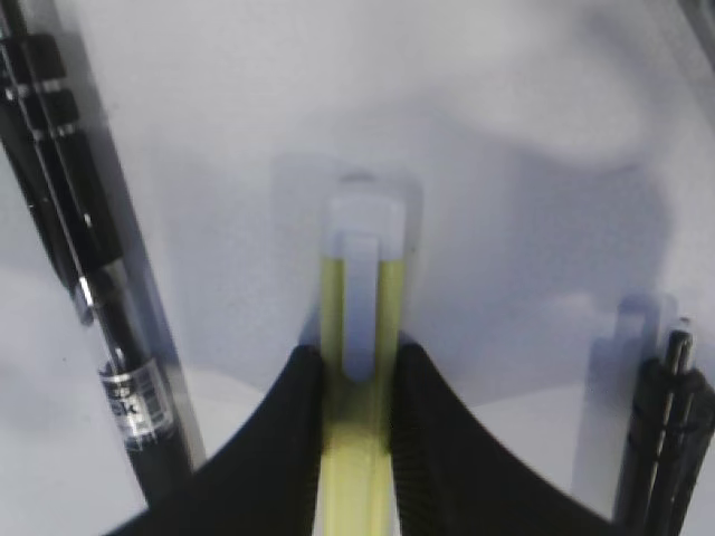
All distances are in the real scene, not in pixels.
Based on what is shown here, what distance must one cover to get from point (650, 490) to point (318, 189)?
0.09 metres

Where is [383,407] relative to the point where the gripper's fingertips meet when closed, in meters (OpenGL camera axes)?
(0.006, -0.009, 0.005)

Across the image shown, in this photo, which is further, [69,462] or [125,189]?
[69,462]

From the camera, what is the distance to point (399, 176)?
4.07 inches

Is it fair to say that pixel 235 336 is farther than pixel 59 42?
Yes

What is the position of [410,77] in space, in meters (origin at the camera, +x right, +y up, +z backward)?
(0.009, 0.030, -0.096)

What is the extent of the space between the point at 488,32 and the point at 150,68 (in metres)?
0.06

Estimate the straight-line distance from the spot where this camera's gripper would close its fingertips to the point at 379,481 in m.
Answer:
0.03

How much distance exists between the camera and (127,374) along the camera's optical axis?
11.4 cm

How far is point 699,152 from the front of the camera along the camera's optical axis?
0.316 ft

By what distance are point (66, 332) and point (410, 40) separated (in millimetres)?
97

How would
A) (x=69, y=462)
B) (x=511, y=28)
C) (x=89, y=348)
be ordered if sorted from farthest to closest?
(x=69, y=462) → (x=89, y=348) → (x=511, y=28)

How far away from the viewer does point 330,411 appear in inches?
4.57

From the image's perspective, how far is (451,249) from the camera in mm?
108

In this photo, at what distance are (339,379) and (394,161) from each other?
47mm

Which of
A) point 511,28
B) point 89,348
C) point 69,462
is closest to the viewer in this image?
point 511,28

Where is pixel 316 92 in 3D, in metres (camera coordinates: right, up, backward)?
(-0.008, 0.028, -0.099)

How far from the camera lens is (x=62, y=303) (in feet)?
0.40

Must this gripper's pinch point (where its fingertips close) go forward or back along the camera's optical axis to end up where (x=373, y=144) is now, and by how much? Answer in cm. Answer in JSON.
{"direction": "back", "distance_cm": 2.0}

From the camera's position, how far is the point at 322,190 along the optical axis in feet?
0.35

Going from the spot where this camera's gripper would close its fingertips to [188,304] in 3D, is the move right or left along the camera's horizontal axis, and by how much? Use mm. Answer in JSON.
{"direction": "left", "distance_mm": 36}

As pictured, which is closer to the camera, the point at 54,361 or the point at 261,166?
the point at 261,166

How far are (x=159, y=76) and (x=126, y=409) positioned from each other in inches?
2.69

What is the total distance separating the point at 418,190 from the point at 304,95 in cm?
2.7

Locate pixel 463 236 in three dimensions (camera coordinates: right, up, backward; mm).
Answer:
(20, 2, -107)

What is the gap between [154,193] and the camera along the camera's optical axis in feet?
0.36

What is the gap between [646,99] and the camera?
3.70 inches
